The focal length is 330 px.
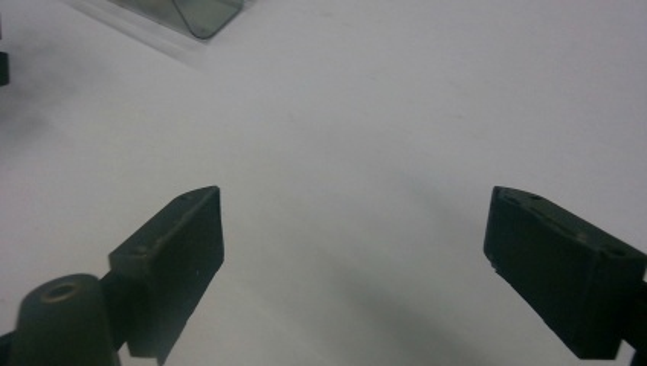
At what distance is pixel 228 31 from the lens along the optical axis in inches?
10.61

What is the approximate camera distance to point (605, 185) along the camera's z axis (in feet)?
0.549

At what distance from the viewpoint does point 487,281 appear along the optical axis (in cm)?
15.3

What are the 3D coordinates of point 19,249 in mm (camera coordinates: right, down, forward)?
(-181, 40, 196)

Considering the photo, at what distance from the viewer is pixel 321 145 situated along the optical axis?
20.3cm

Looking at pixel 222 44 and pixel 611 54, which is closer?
pixel 611 54

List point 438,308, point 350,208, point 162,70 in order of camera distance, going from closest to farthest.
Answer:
point 438,308, point 350,208, point 162,70

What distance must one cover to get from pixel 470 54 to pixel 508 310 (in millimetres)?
163

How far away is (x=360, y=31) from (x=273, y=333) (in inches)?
8.34

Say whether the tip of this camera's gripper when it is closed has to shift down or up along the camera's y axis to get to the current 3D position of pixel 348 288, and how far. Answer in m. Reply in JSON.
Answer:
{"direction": "down", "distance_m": 0.045}

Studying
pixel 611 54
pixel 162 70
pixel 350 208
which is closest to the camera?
pixel 350 208

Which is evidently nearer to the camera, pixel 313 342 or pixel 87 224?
pixel 313 342

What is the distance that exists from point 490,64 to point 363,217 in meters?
0.135

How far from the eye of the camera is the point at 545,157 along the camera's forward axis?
7.04 inches

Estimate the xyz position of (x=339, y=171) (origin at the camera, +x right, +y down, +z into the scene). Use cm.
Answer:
(1.0, -0.6, 19.2)

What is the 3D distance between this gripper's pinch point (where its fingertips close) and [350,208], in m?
0.068

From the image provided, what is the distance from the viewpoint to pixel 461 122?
19.7cm

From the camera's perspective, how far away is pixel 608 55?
0.205m

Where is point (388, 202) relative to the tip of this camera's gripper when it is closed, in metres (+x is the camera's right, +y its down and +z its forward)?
(0.026, 0.004, 0.067)

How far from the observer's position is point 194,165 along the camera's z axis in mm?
209

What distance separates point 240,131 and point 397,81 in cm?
10.9

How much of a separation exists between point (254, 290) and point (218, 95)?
14.2 centimetres

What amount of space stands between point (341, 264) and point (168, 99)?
0.576 ft

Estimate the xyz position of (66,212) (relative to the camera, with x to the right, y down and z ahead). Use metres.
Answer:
(-0.160, 0.019, 0.205)

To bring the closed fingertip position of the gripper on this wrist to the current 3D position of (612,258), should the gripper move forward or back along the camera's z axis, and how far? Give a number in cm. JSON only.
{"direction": "back", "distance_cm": 5.1}

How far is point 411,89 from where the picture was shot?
0.214 meters
